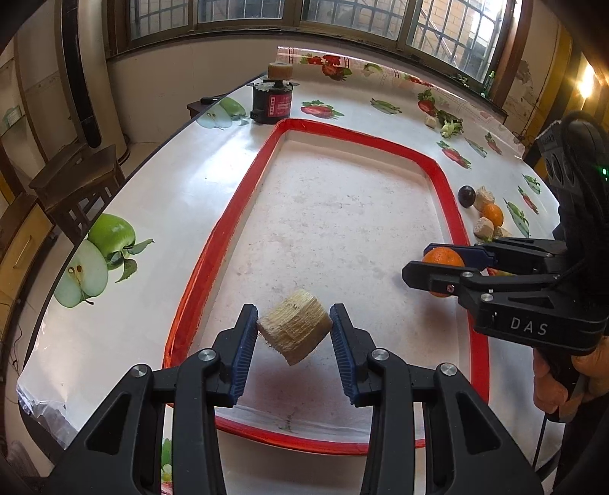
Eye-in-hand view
Input: If I add a logo on one half, which half keeps it off the part of the red-rimmed tray at pixel (201,291), left or right?
Output: right
Input: The pale beige chunk at pixel (299,323) is not as close as the orange at pixel (440,255) to which side edge of the photo, right or left?
Output: right
Input: To crop this photo so the pale beige chunk at pixel (299,323) is cut out but the orange at pixel (440,255) stays in, which side should be trimmed: right or left?
Output: left
